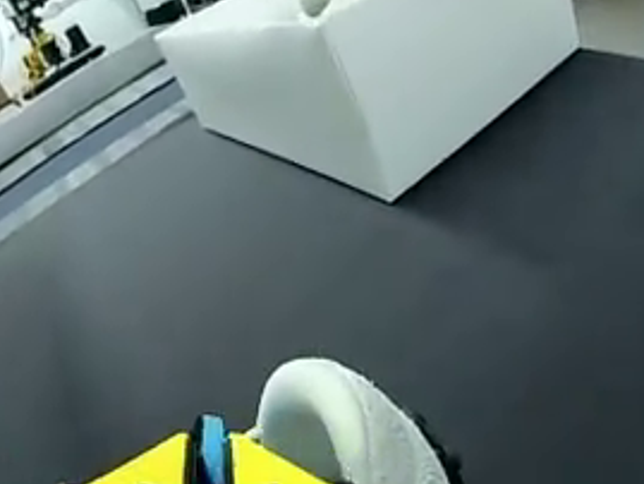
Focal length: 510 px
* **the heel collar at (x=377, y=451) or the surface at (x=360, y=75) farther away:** the surface at (x=360, y=75)
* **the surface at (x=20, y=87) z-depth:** 348 cm
